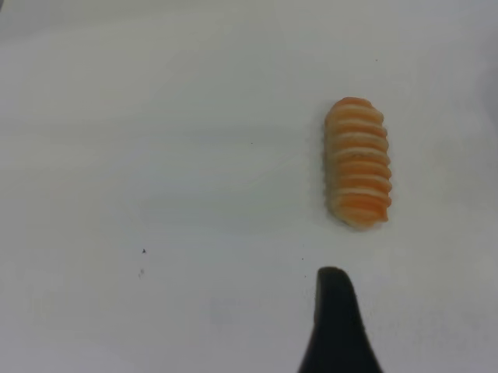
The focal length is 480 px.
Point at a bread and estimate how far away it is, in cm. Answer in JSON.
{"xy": [356, 161], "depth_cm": 47.1}
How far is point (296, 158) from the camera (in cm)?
51.8
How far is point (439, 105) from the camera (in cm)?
55.9
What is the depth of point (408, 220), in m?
0.491
